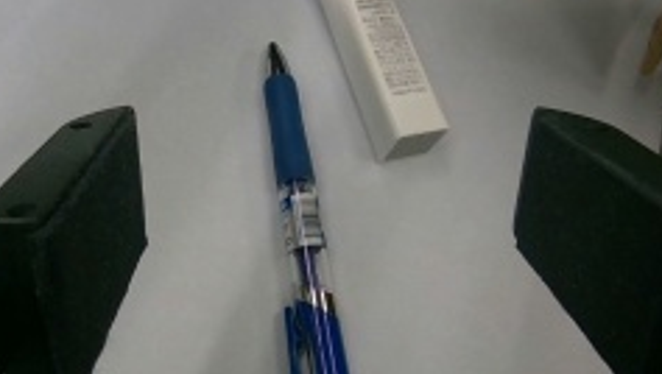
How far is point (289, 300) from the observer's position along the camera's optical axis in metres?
0.174

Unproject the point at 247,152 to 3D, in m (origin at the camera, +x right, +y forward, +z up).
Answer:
(-0.027, 0.191, 0.011)

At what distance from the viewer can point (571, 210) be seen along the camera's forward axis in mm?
98

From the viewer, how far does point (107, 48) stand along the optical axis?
0.644 ft

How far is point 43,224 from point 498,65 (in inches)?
7.71

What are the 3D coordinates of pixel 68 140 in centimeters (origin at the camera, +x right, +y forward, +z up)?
(-4.1, 9.2, 0.7)

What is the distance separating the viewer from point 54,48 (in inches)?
7.54

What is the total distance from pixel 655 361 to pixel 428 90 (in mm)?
124

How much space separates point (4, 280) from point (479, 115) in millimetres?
179

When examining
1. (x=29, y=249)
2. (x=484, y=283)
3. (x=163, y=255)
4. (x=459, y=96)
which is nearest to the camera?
(x=29, y=249)

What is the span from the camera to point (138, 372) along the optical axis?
0.155 metres

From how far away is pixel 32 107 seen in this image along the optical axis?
0.181m

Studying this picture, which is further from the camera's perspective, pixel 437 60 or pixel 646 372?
pixel 437 60

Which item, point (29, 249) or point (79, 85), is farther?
point (79, 85)

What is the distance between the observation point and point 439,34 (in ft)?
0.765

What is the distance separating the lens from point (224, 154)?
189mm

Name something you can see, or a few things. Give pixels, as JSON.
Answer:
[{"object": "clear barrel", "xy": [305, 260]}]

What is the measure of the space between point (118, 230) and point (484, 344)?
124 millimetres
